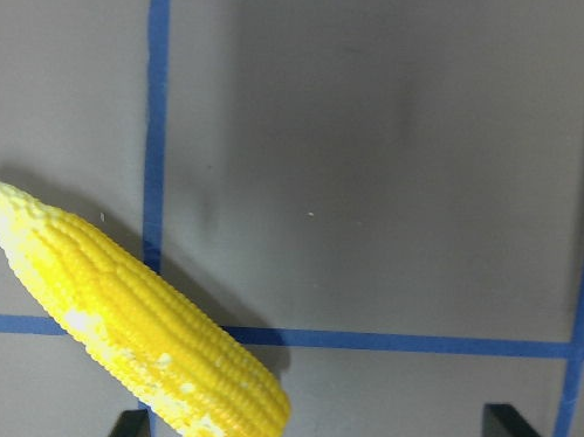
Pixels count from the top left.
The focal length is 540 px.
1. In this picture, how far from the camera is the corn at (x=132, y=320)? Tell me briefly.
From the lens, the corn at (x=132, y=320) is about 24.7 cm away.
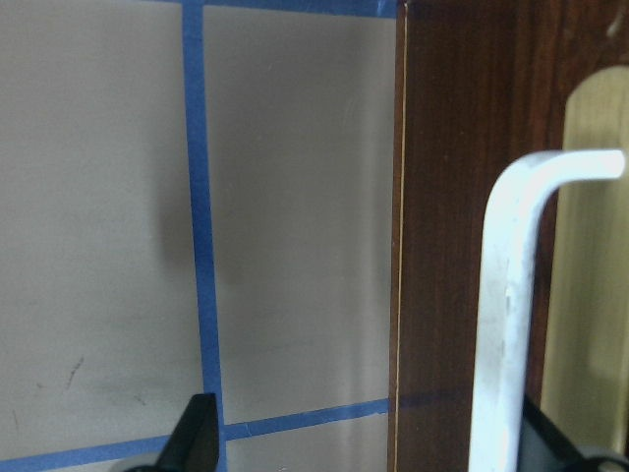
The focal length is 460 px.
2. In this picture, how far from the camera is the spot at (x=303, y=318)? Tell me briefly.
From the lens, the spot at (x=303, y=318) is about 27.1 cm away.
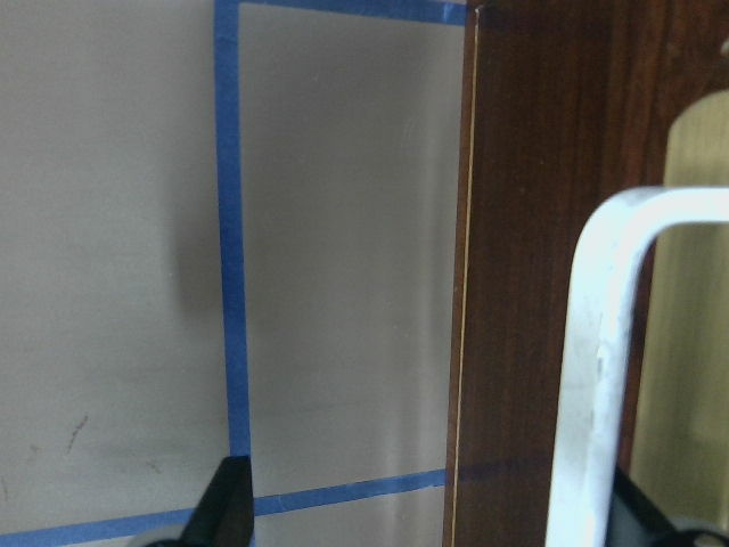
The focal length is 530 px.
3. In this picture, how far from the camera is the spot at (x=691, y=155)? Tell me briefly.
From the lens, the spot at (x=691, y=155) is about 14.5 cm away.
